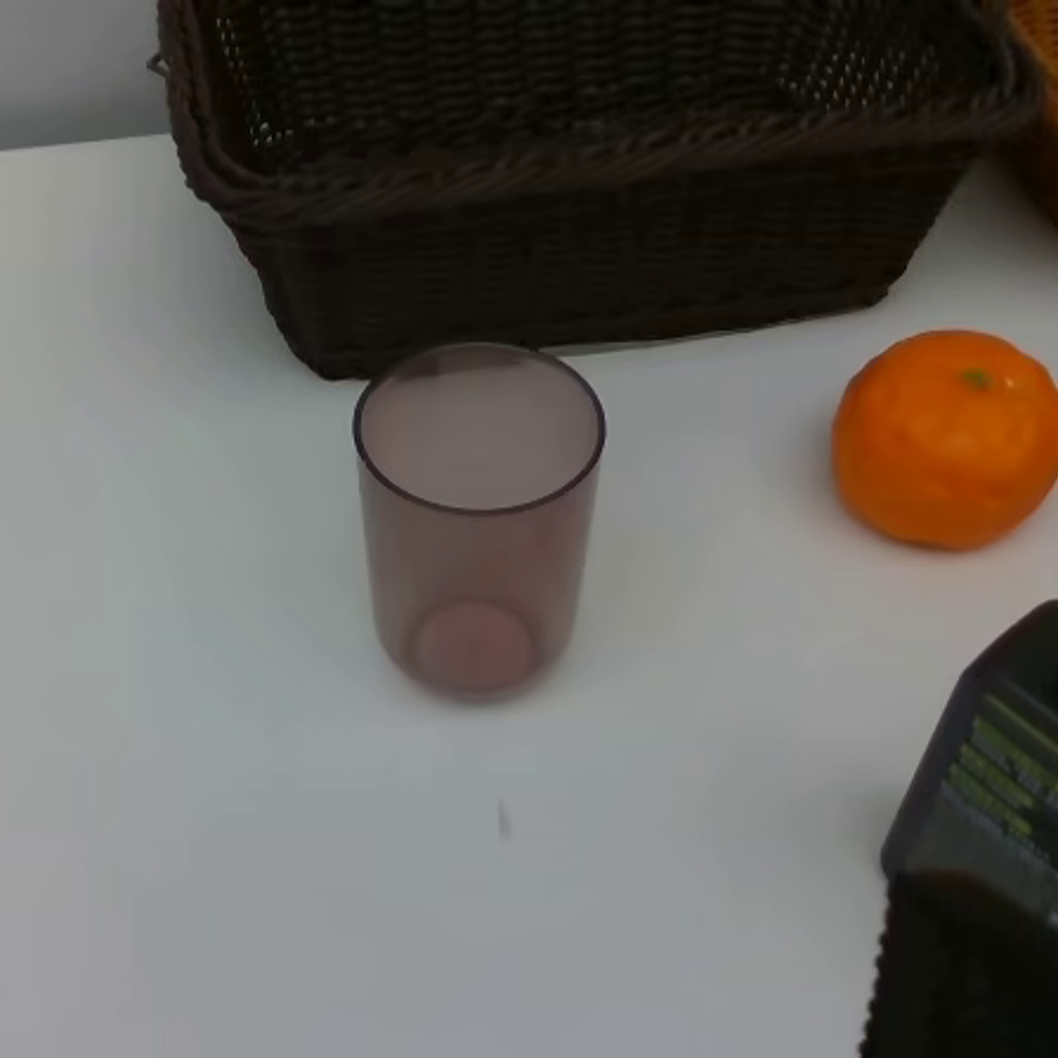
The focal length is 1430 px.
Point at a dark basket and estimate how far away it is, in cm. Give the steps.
Pixel: (433, 171)
Edges: (194, 188), (950, 188)
Size in the image = 950 − 194 = 756 px
Physical size ≈ 26.7 cm
Depth = focal length × physical size / size in the image = 1430 × 26.7 / 756 = 50.5 cm
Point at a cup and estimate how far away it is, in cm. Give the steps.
Pixel: (480, 438)
Edges: (480, 345), (480, 697)
Size in the image = 697 − 345 = 352 px
Physical size ≈ 10.9 cm
Depth = focal length × physical size / size in the image = 1430 × 10.9 / 352 = 44.3 cm
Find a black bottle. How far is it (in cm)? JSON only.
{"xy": [1016, 801], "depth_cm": 34.7}
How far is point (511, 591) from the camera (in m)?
0.404
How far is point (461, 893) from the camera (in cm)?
41.4
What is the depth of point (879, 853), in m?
0.419
